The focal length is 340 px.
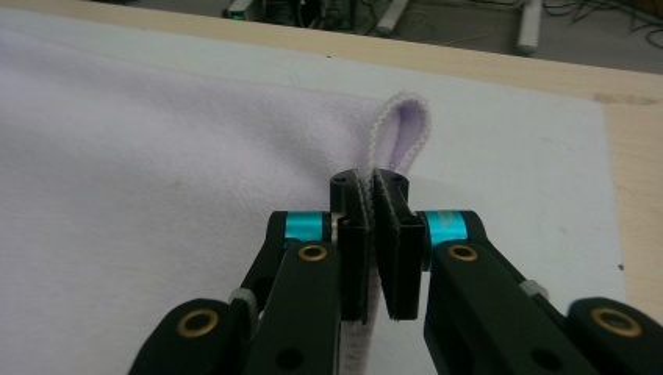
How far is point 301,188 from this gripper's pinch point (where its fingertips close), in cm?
7.1

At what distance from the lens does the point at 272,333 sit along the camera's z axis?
0.050 m

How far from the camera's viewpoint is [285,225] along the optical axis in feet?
0.276

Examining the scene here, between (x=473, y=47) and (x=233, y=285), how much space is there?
155.7cm

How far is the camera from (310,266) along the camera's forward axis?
65 mm

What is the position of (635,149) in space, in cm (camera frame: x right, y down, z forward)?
(20.0, -2.5, 22.1)

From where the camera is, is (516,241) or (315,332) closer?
(315,332)

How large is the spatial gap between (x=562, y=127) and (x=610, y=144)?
0.150 ft

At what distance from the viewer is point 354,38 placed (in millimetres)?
322

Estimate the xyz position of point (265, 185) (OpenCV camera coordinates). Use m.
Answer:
(-0.035, -0.001, 0.181)

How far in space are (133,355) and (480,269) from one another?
0.484ft

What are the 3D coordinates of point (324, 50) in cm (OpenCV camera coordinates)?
(-0.6, -12.4, 30.7)

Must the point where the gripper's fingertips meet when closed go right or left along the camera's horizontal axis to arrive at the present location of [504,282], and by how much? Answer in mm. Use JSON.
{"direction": "right", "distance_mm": 22}

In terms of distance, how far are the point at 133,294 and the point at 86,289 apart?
0.025 metres

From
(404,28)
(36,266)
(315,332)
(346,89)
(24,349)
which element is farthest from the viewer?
(404,28)

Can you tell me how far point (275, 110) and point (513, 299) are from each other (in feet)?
0.509

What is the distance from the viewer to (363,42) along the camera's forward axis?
31.6 cm

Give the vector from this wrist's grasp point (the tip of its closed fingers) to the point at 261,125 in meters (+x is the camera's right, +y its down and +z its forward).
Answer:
(-0.047, -0.040, 0.076)

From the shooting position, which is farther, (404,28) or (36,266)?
(404,28)

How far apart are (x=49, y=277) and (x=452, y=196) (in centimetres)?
21.1

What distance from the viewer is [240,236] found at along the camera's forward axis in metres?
0.176

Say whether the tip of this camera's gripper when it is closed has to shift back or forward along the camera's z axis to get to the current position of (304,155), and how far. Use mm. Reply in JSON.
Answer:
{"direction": "forward", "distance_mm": 65}

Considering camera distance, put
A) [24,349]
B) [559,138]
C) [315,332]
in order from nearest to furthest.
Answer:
[315,332] → [24,349] → [559,138]

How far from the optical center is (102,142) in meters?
0.218

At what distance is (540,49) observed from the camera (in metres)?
1.382

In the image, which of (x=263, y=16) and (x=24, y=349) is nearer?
(x=24, y=349)

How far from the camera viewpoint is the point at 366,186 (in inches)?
4.24
